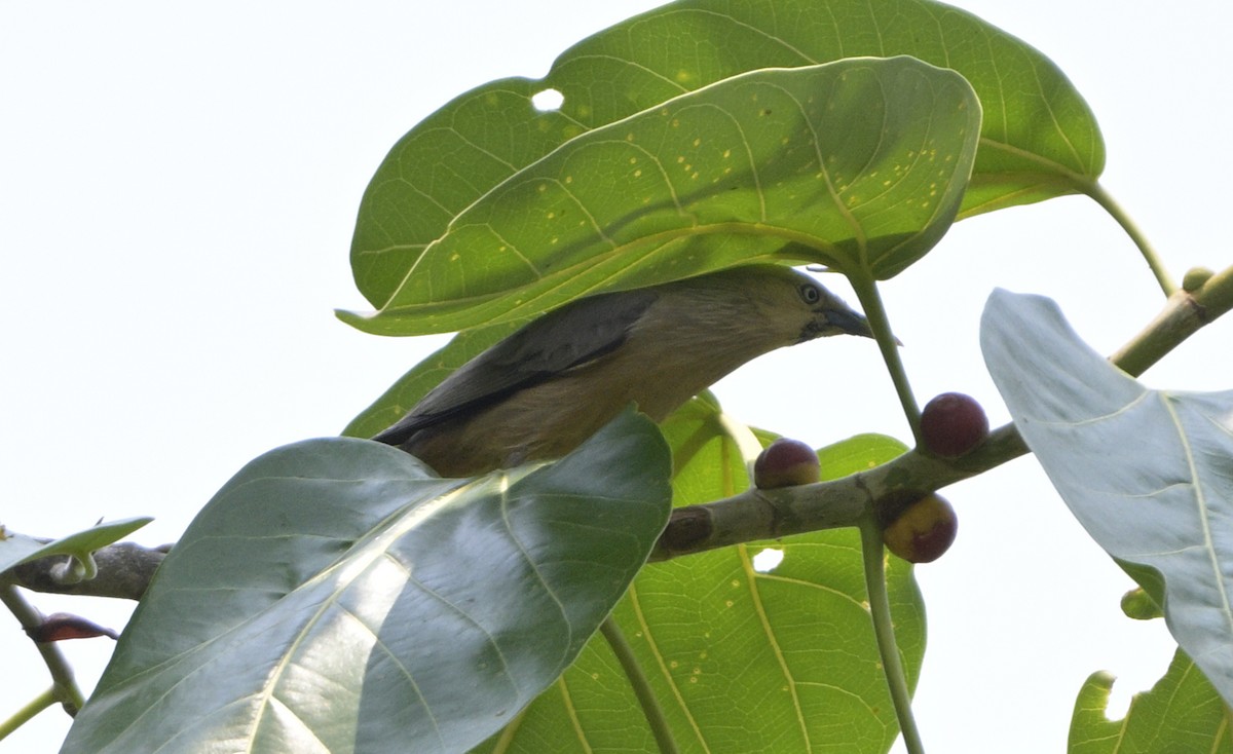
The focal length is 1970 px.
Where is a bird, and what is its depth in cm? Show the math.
Pixel: (612, 364)
Edge pixels: (380, 441), (824, 290)
Size in the image = sqrt((824 - 380)**2 + (441 - 290)**2) = 469 px
Physical size ~ 13.0 cm
Depth = focal length * physical size / size in the image = 1970 * 13.0 / 469 = 54.6 cm
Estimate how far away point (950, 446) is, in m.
0.376
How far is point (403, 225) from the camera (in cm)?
42.9
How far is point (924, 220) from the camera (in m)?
0.385
